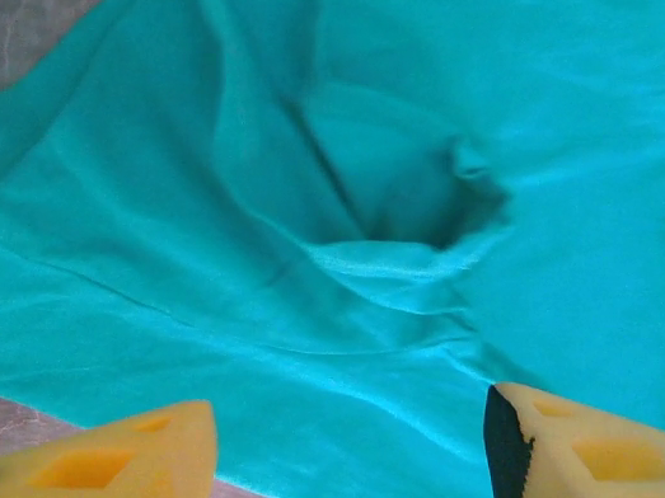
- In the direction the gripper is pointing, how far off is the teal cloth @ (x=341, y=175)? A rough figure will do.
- 0.10 m
